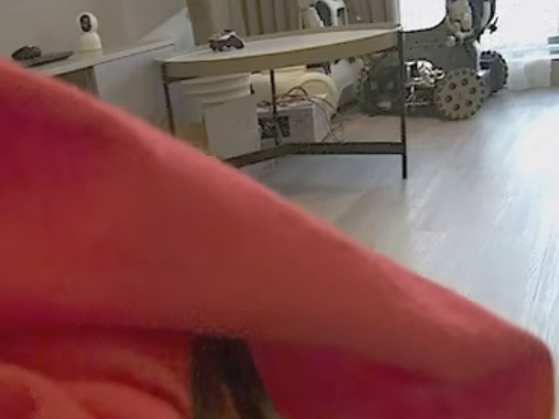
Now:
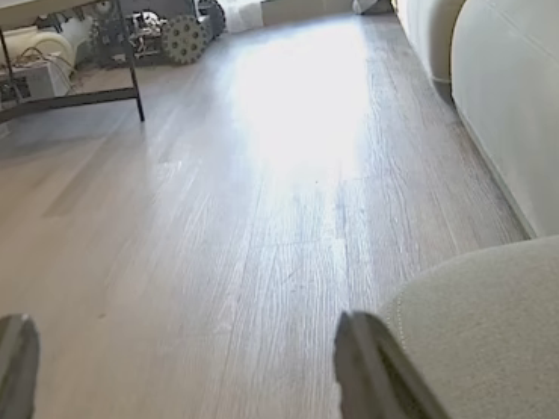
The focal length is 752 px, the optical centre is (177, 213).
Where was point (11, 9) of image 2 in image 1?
[291, 53]
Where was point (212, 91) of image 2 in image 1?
[485, 155]
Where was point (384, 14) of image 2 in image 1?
out of view
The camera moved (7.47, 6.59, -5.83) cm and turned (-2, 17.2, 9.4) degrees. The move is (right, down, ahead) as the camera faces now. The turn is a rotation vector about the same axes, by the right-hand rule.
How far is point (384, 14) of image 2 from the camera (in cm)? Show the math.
Match in image 1: out of view, so can't triangulate
Depth by eye ≈ 343.3 cm
